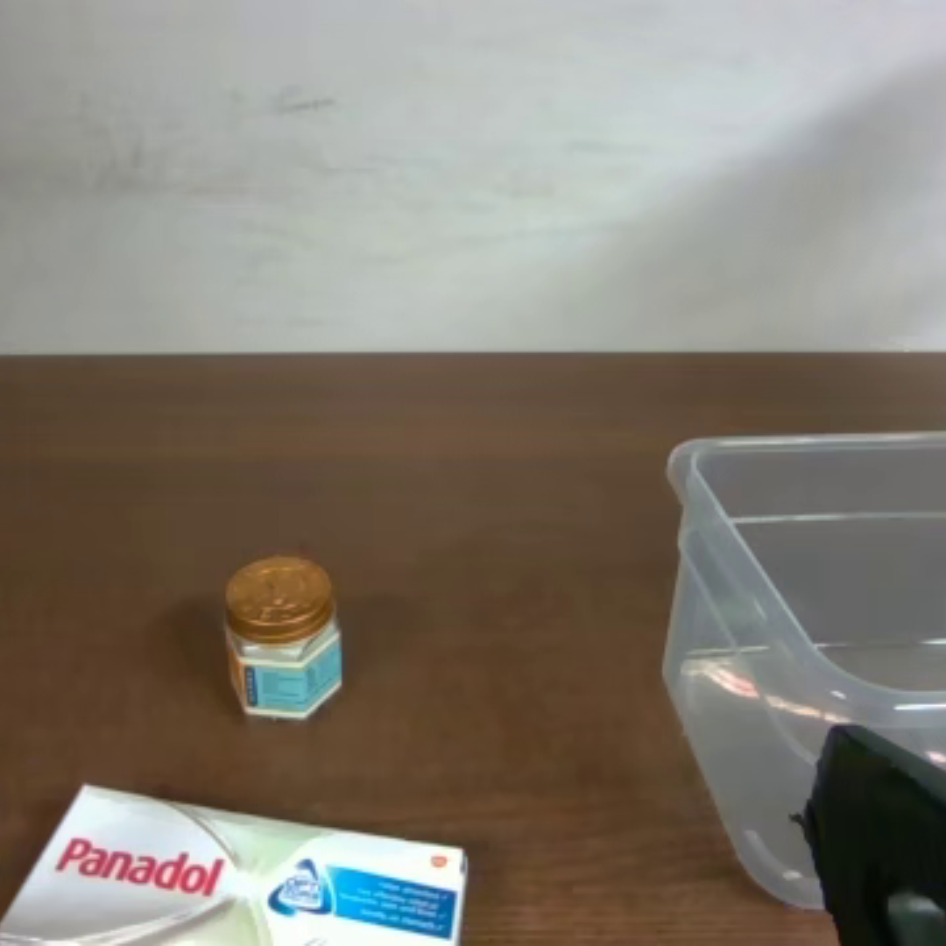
In gripper coordinates, how is the box at [161, 871] offset from the fingertips?
Left 6.8 cm / down 13.2 cm / forward 9.4 cm.
How far is it from the fingertips to the jar at [279, 595]?
Approximately 21.8 cm.
